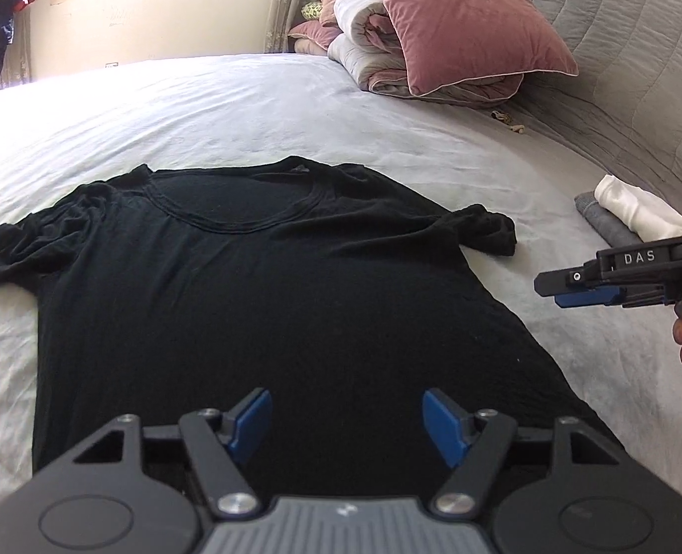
The black T-shirt located at (250, 295) sits 10.3 inches from the camera.
The segment joining the folded white garment located at (644, 213) and the grey bed located at (260, 101) has a length of 27.7 inches.
The point at (238, 282) is at a depth of 10.6 inches.
Seen from the camera, the folded white garment located at (644, 213) lies at a depth of 15.5 inches.
Along the optical axis, the pink pillow located at (460, 21) is offset behind the point at (216, 137) by 5.7 inches.
